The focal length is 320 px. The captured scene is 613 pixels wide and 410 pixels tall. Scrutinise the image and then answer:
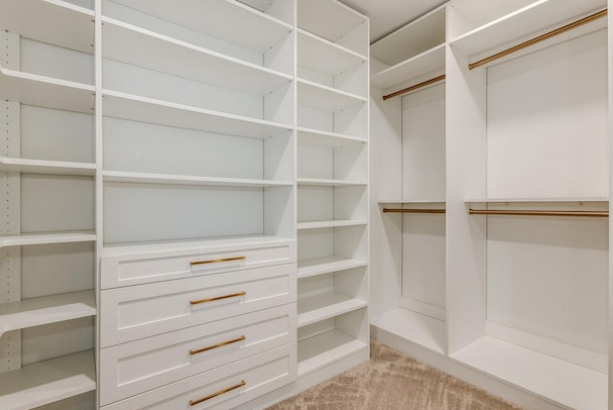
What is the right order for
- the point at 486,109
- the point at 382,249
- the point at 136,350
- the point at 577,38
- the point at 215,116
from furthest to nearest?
the point at 382,249 → the point at 486,109 → the point at 577,38 → the point at 215,116 → the point at 136,350

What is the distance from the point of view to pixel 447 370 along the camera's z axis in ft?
7.00

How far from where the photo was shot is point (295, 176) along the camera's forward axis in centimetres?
192

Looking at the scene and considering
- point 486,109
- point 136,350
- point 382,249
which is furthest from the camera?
point 382,249

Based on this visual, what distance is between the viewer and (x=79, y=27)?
140 centimetres

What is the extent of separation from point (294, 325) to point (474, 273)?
1.41 meters

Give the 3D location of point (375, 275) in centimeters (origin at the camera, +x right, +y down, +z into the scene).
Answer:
(62, 63, 284)

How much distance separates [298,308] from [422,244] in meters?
1.33

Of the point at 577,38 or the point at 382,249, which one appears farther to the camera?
the point at 382,249

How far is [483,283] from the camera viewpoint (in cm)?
244

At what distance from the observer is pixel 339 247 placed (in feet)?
8.40

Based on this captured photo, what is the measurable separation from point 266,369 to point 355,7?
8.04 feet

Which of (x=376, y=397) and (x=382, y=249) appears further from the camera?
(x=382, y=249)

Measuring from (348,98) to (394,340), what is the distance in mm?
1868

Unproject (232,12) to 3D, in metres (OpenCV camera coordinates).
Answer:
(-0.41, -1.06, 1.74)

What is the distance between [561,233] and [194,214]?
2.37m

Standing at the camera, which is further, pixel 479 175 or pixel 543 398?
pixel 479 175

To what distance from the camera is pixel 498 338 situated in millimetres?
2391

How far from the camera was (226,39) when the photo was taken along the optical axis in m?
2.02

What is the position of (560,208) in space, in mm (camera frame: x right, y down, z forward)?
(1674, 23, 2100)

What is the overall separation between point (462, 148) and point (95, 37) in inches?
87.4

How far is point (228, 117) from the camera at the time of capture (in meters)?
1.69

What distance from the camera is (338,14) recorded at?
7.25 feet
